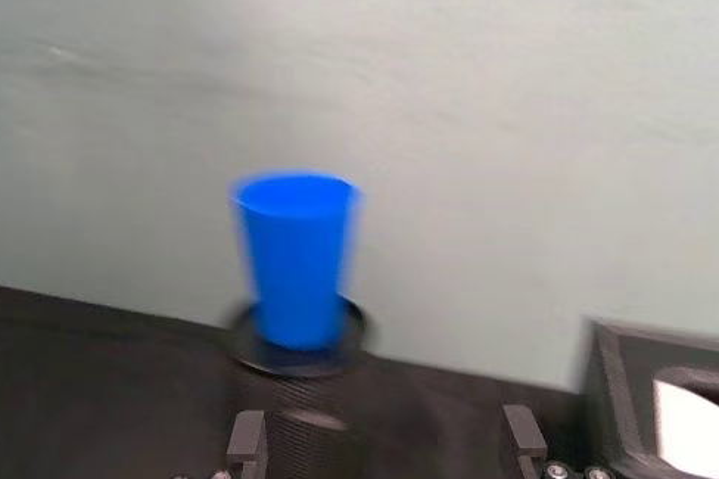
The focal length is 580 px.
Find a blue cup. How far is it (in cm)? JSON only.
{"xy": [282, 226], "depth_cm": 27.4}
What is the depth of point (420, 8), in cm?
63.6
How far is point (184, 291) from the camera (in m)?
0.877
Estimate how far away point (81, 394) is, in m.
0.415
